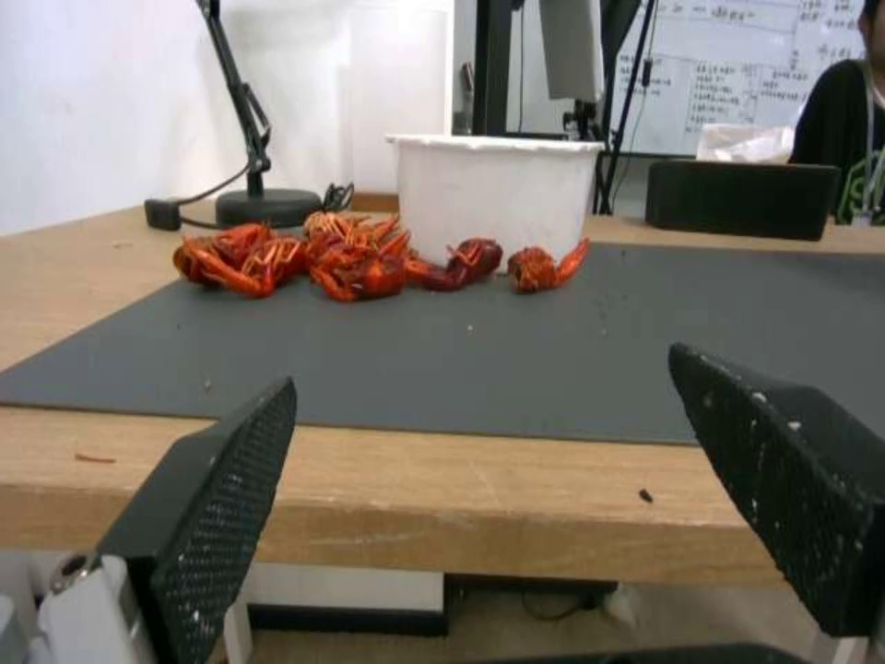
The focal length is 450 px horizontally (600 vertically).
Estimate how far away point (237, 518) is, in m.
0.088
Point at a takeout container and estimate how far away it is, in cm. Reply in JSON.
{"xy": [517, 192], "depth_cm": 37.7}
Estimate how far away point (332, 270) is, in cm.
34.4
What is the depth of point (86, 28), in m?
0.713
